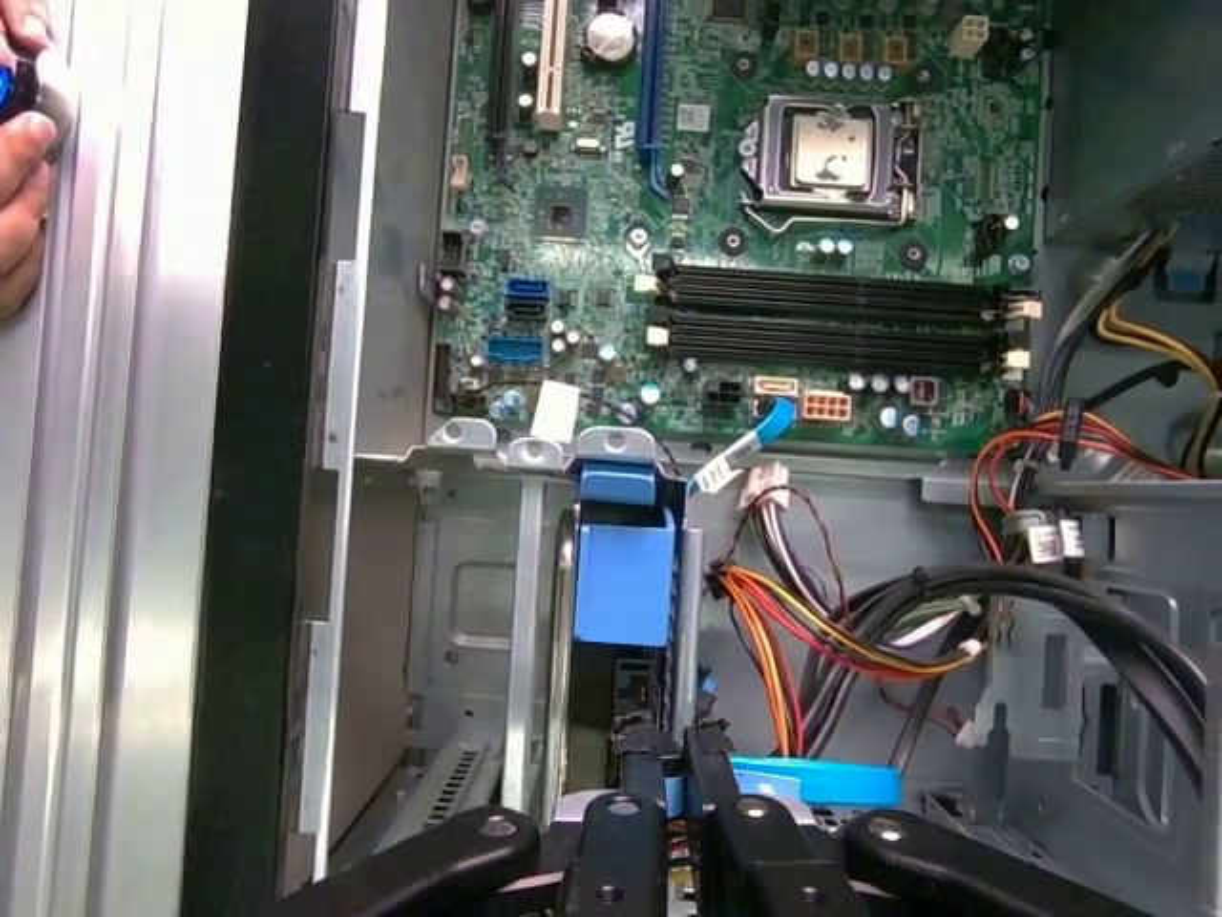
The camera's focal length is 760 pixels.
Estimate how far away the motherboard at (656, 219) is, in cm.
32.0
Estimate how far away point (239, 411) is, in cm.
15.4
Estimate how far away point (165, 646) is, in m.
0.328
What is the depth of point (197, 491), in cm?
33.0
